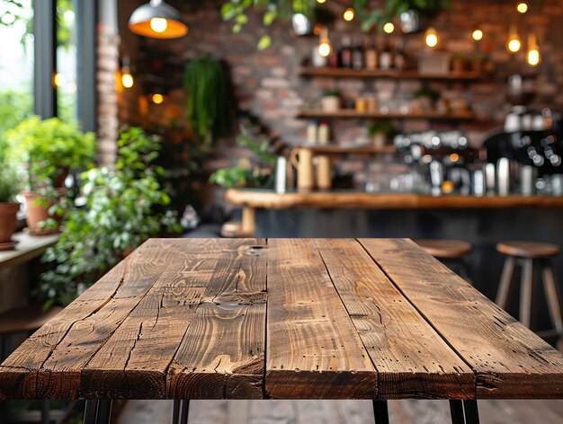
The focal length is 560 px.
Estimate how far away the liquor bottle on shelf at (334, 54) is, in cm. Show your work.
Opposite edges: (333, 44), (333, 67)
Real size ≈ 22.7 cm
Apparent size = 67 − 44 = 23 px
Distance = focal length × real size / apparent size = 560 × 22.7 / 23 = 552.7 cm
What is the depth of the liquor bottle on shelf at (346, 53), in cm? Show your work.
Opposite edges: (345, 35), (345, 67)
Real size ≈ 31.7 cm
Apparent size = 67 − 35 = 32 px
Distance = focal length × real size / apparent size = 560 × 31.7 / 32 = 554.8 cm
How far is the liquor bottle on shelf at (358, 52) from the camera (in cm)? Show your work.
Opposite edges: (357, 40), (357, 69)
Real size ≈ 28.6 cm
Apparent size = 69 − 40 = 29 px
Distance = focal length × real size / apparent size = 560 × 28.6 / 29 = 552.3 cm
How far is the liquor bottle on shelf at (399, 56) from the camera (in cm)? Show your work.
Opposite edges: (399, 39), (399, 70)
Real size ≈ 30.3 cm
Apparent size = 70 − 39 = 31 px
Distance = focal length × real size / apparent size = 560 × 30.3 / 31 = 547.4 cm
